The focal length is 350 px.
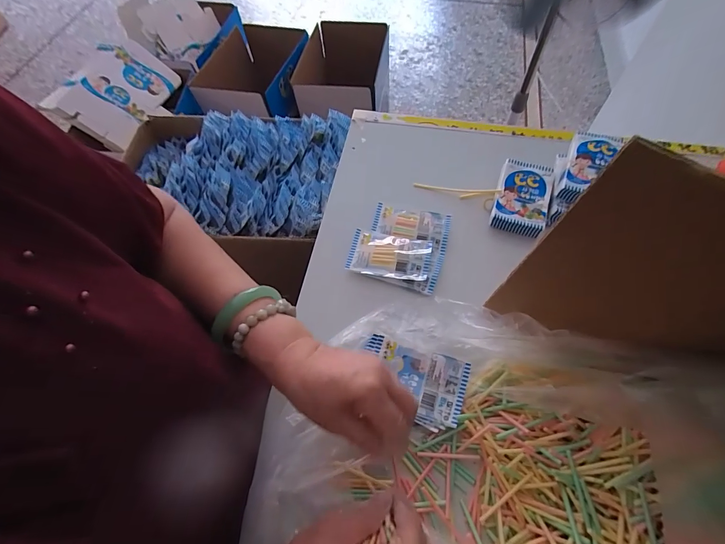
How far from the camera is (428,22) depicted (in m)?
1.797

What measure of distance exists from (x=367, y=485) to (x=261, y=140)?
0.617 m

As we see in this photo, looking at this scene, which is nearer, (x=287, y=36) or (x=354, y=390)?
(x=354, y=390)

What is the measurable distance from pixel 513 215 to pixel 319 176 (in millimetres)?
361

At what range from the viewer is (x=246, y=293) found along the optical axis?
33.3cm

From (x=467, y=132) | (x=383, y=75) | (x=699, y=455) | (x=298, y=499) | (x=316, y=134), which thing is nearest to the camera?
(x=699, y=455)

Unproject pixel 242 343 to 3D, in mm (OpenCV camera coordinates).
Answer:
(-106, 64, 318)

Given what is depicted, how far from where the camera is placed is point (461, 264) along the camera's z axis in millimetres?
548

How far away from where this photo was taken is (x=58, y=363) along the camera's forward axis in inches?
7.45

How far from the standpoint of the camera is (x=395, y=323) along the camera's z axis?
415 millimetres

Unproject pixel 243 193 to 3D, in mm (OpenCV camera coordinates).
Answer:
(-212, -141, 643)

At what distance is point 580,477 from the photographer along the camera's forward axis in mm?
292

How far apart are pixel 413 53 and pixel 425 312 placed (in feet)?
5.921

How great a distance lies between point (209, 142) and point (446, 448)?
2.184 feet

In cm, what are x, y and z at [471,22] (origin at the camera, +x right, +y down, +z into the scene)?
(58.2, -131.5, 183.6)

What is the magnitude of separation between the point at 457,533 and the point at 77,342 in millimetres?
335

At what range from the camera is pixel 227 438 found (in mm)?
348

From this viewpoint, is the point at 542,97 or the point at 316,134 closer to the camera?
the point at 316,134

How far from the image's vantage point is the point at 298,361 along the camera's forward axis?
29.6 cm

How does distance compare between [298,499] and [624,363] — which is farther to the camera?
[298,499]

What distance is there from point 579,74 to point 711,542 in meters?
1.853

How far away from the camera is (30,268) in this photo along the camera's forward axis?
0.640ft

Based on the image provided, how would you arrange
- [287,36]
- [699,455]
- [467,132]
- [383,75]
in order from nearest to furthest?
[699,455], [467,132], [287,36], [383,75]
